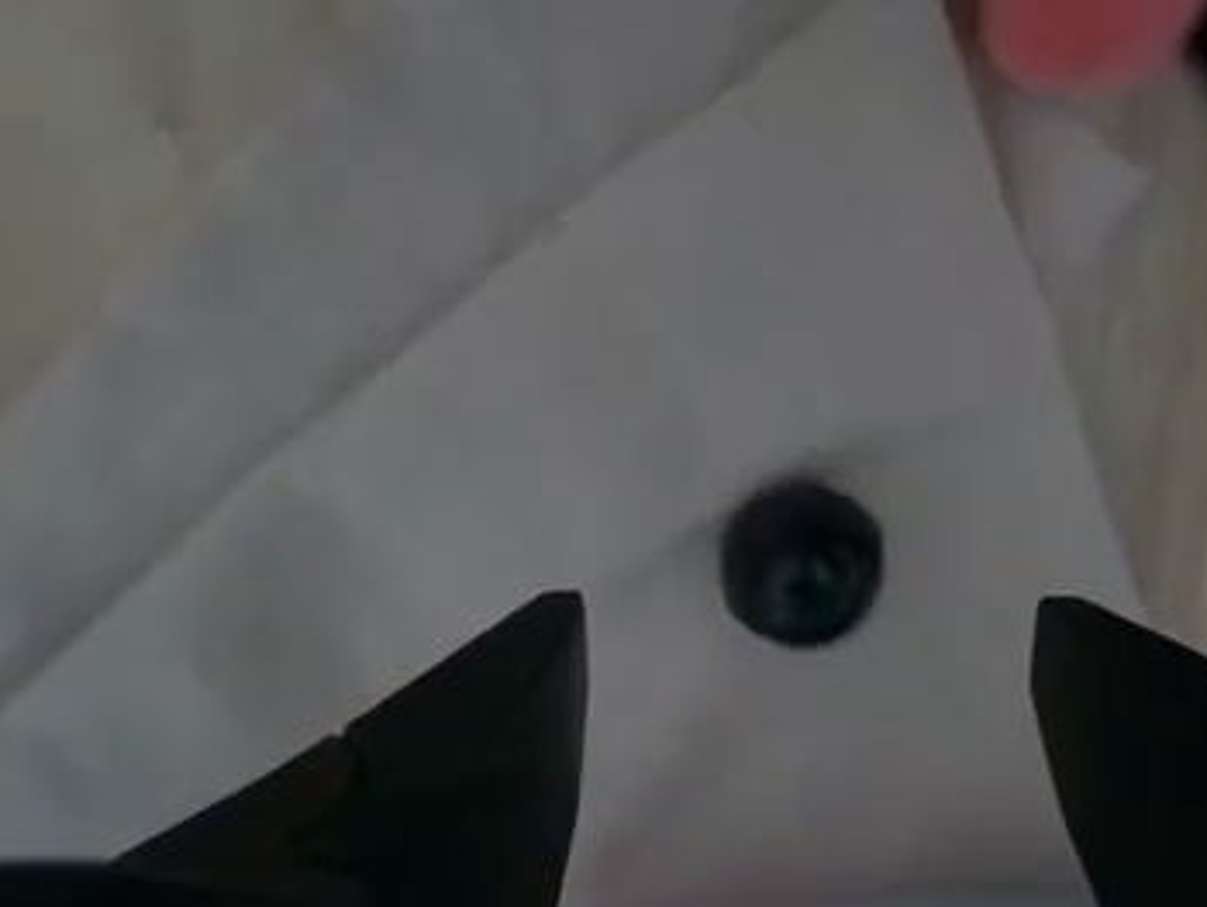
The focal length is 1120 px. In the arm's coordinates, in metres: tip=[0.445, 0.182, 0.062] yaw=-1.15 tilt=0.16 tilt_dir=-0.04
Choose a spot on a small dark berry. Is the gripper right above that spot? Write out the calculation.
Small dark berry: pixel (805, 563)
Going straight down, the gripper lands at: (760, 521)
Error right in the picture ≈ 0.006 m
Error up in the picture ≈ -0.005 m
Picture right, in the arm's axes = (cos(yaw), sin(yaw)) = (cos(-1.15), sin(-1.15)) = (0.408, -0.913)
Picture up, in the arm's axes = (-sin(yaw), cos(yaw)) = (0.913, 0.408)
Move = error right · picture right + error up · picture up = 0.006 · (0.408, -0.913) + (-0.005) · (0.913, 0.408) = (-0.002, -0.008) m
New position = tip + move = (0.445, 0.182) + (-0.002, -0.008) = (0.443, 0.174) m
Length of the move = √((-0.002)² + (-0.008)²) = 0.008 m
Lined up (within 0.02 m)? 0.008 < 0.02, so yes
